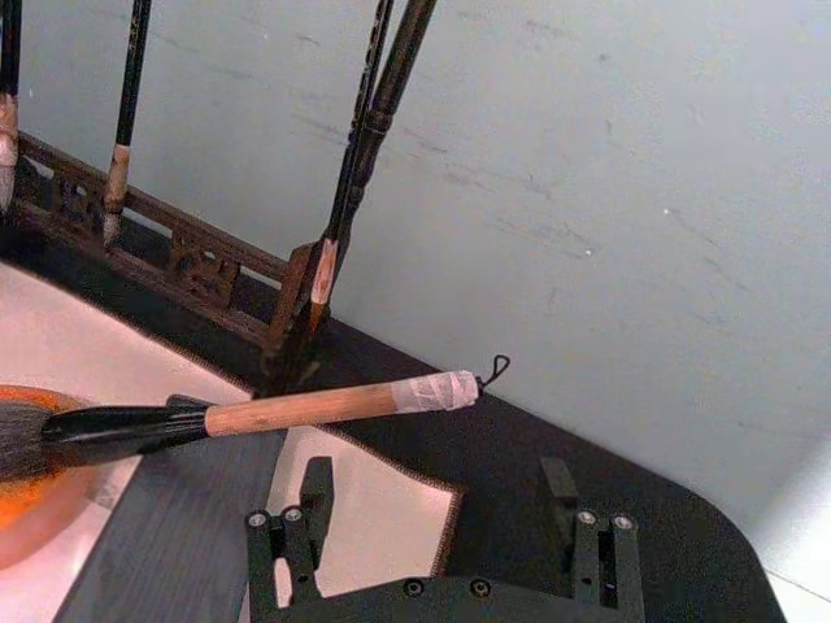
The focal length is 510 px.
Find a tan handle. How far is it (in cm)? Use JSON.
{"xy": [448, 390], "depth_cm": 20.5}
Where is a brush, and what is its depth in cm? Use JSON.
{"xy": [120, 165], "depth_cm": 30.0}
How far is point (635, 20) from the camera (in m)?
0.351
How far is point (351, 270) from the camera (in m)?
0.480
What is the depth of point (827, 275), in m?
0.375
